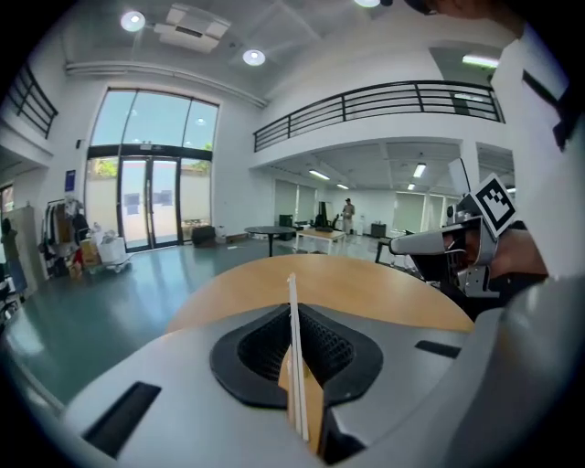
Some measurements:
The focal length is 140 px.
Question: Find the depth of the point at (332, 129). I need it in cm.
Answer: 219.0 cm

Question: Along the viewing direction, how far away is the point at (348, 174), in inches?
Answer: 178.6 in

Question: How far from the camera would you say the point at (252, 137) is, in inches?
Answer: 149.2 in

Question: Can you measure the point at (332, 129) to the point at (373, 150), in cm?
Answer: 106.7 cm

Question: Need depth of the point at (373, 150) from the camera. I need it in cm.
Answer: 246.6 cm

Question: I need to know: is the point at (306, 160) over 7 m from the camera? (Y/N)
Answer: N

